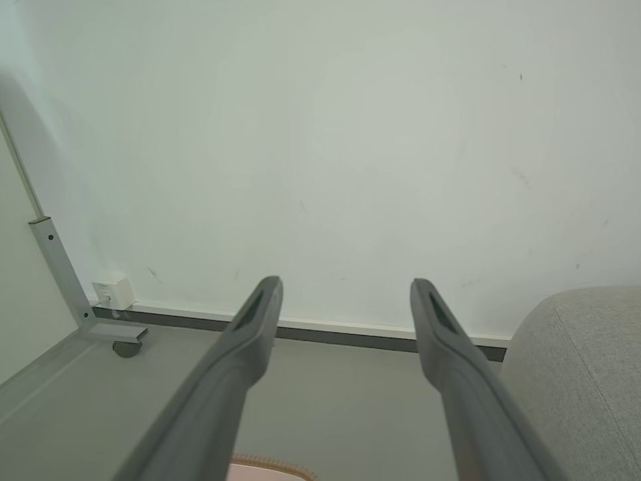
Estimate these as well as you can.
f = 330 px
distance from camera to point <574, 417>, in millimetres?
264 millimetres
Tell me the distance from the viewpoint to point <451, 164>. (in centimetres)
59.4 centimetres
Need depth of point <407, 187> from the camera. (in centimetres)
63.5 centimetres
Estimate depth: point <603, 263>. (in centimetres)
56.7 centimetres
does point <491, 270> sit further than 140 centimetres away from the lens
no
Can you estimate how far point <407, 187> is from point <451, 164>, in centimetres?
8.9 centimetres
